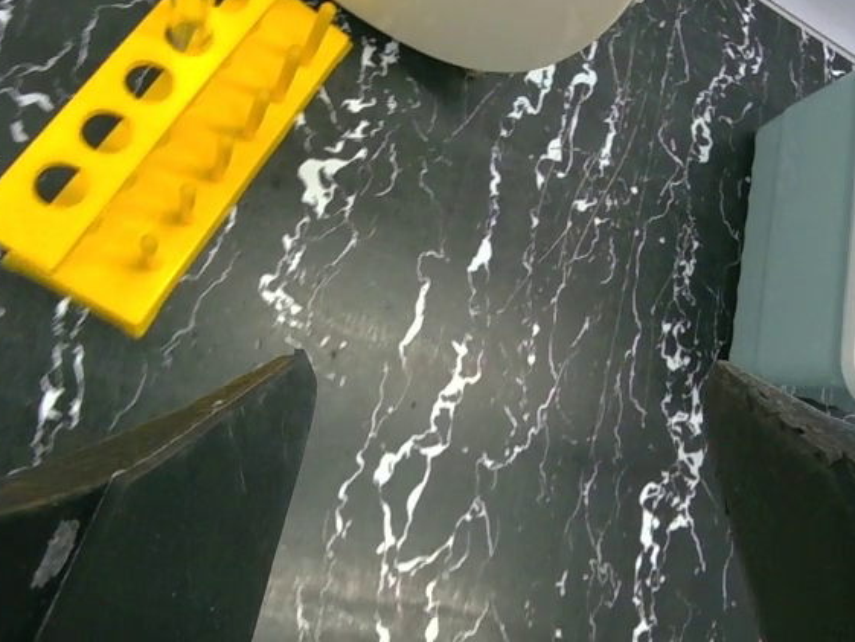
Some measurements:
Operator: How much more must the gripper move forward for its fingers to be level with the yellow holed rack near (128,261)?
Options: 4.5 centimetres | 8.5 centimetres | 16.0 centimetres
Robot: 16.0 centimetres
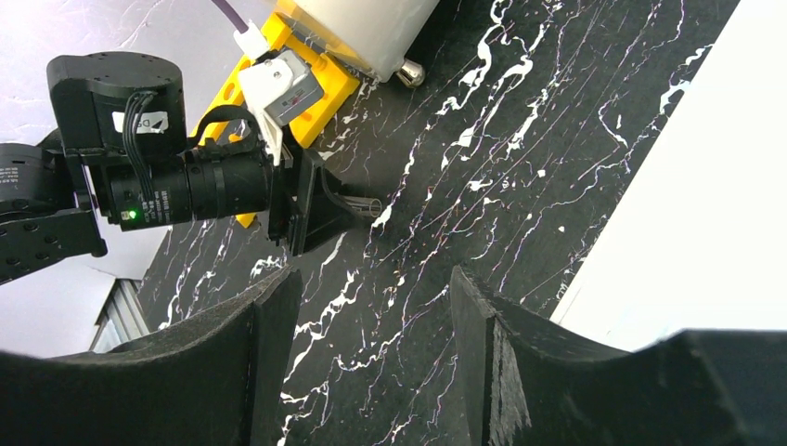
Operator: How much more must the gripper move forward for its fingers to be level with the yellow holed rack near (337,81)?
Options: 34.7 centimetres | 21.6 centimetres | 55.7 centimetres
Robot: 34.7 centimetres
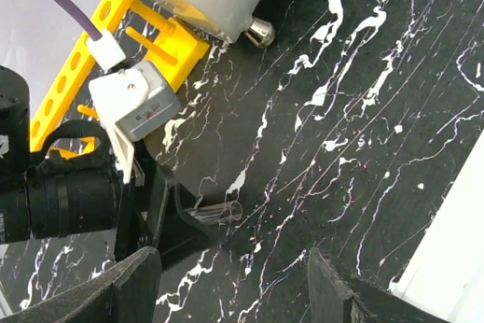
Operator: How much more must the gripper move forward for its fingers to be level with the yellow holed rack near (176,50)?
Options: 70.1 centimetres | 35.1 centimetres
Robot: 35.1 centimetres
